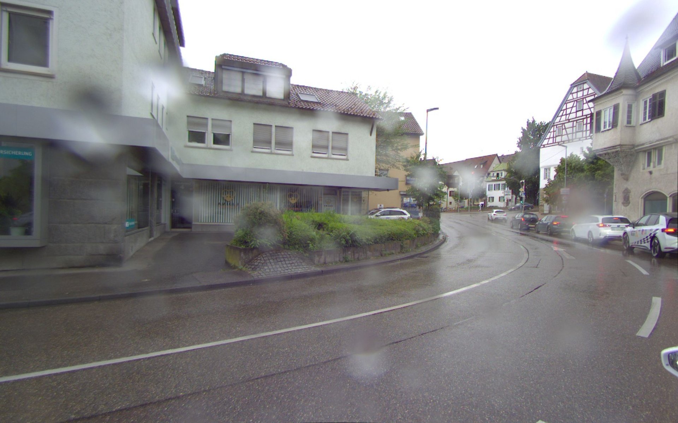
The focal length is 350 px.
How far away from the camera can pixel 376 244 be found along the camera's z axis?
489 inches

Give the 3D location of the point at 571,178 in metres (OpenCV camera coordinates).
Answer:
(23.06, -3.46, 34.81)

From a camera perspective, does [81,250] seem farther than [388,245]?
No

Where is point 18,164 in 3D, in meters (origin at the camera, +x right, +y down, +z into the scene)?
(-11.71, -1.75, 12.61)

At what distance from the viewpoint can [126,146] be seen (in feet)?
28.3

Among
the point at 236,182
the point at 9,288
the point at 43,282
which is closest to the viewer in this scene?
the point at 43,282

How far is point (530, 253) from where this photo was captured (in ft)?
42.1

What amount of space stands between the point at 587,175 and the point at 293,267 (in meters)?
36.1

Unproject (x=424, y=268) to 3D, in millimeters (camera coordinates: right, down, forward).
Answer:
(2385, 1515, 10043)

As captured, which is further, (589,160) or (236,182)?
(589,160)

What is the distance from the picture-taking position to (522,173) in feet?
237

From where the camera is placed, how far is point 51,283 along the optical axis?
7057mm

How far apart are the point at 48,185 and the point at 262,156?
11167 millimetres

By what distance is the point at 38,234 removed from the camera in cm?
800

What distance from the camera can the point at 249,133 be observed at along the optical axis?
1850 centimetres

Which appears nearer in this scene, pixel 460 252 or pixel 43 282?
pixel 43 282

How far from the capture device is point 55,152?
8.23 m

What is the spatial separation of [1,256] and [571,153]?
193ft

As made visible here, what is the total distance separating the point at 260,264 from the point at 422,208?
15207mm

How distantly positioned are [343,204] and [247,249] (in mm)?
15722

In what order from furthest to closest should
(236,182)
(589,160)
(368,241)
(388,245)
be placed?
(589,160) → (236,182) → (388,245) → (368,241)

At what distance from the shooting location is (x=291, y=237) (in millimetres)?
10143

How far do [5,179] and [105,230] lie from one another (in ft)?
24.5
